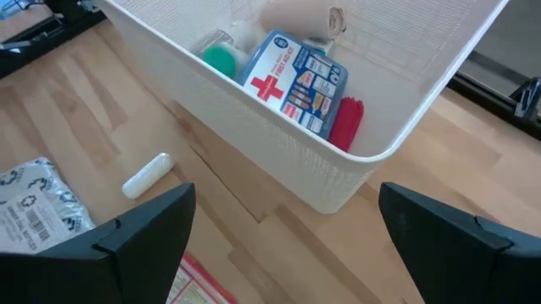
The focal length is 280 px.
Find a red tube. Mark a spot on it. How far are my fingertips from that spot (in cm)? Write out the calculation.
Where the fingertips would meet: at (296, 199), depth ~ 10.9 cm
Red tube: at (347, 122), depth ~ 39.1 cm
Ahead = object depth - fingertip depth = 39.1 - 10.9 = 28.2 cm
Right of the fingertips ~ 9.9 cm
Down from the fingertips ~ -6.1 cm
Total distance = sqrt(ahead**2 + right**2 + down**2) = sqrt(28.2**2 + 9.9**2 + (-6.1)**2) = 30.5 cm
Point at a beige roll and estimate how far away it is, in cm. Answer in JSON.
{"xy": [297, 19], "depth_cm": 48.2}
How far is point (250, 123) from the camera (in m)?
0.240
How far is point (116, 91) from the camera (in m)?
0.477
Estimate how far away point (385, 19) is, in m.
0.382
